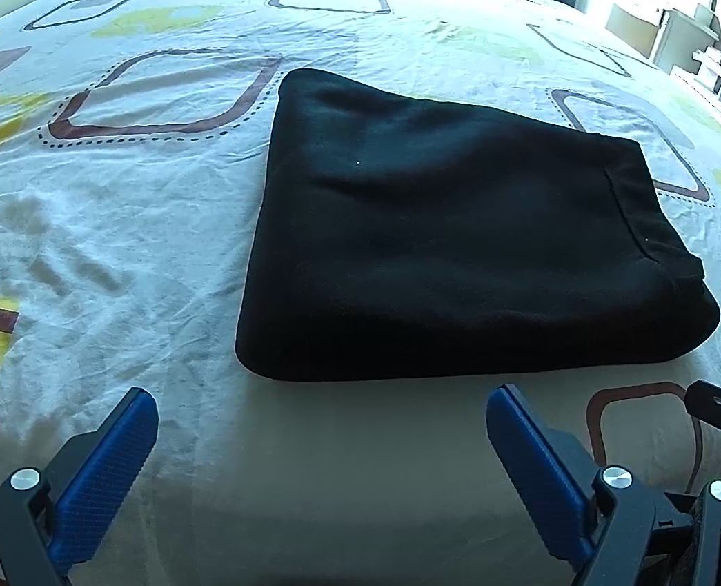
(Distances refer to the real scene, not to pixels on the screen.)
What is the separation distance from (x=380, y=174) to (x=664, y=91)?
95.0 centimetres

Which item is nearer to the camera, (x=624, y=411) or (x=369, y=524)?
(x=369, y=524)

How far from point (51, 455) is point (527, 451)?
0.623 feet

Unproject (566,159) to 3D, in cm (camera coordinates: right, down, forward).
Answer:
(14.9, -9.2, 27.0)

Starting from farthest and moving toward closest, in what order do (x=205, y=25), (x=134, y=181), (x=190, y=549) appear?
(x=205, y=25)
(x=134, y=181)
(x=190, y=549)

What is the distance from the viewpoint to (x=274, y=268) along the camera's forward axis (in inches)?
6.58

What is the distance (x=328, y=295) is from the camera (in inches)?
6.25

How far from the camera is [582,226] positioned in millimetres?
232

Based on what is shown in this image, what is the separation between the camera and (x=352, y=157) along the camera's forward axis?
0.218 m

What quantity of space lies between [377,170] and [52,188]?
245 mm

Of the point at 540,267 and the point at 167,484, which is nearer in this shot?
the point at 167,484

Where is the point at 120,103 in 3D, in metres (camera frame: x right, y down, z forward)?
(-0.236, -0.188, 0.346)

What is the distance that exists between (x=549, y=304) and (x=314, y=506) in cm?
13.4

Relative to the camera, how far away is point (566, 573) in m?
0.153

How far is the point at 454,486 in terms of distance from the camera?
0.174m

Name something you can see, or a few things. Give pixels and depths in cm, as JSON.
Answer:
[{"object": "bed", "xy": [116, 241], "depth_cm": 23.0}]

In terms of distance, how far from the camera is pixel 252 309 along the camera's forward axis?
16.8 centimetres

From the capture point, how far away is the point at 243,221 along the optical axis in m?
0.254
